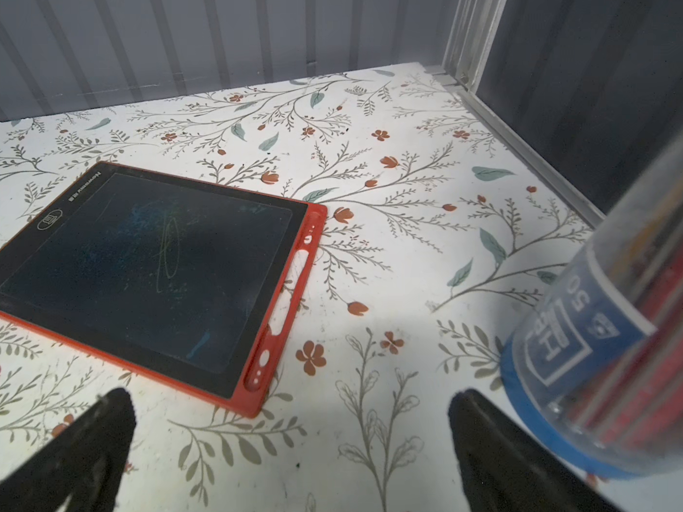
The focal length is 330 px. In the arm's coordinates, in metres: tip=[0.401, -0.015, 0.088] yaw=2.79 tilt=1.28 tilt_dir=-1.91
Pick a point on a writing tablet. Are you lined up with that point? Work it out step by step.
Writing tablet: at (144, 270)
Going straight down, the gripper lands at: (306, 472)
Gap right in the picture ≈ -0.108 m
Gap up in the picture ≈ 0.104 m
Picture right, in the arm's axes = (cos(yaw), sin(yaw)) = (cos(2.79), sin(2.79)) = (-0.939, 0.344)
Picture up, in the arm's axes = (-sin(yaw), cos(yaw)) = (-0.344, -0.939)
Move = gap right × picture right + gap up × picture up = -0.108 × (-0.939, 0.344) + 0.104 × (-0.344, -0.939) = (0.066, -0.135) m
Target = tip + move = (0.401, -0.015) + (0.066, -0.135) = (0.467, -0.150) m
Distance to move = √(0.066² + (-0.135)²) = 0.150 m
Lined up (within 0.02 m)? 0.150 ≥ 0.02, so no
